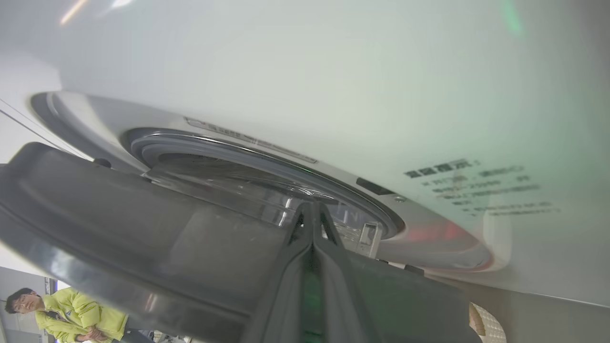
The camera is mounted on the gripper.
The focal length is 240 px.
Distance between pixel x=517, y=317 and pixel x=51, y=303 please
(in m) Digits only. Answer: 2.170
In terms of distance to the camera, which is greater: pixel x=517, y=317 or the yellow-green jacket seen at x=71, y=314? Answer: yellow-green jacket seen at x=71, y=314
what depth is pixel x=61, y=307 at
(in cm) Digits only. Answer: 132.6
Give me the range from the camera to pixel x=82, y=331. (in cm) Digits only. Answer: 131.2
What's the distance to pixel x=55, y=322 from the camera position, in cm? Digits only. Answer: 128.6
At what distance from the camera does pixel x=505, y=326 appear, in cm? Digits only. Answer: 36.3
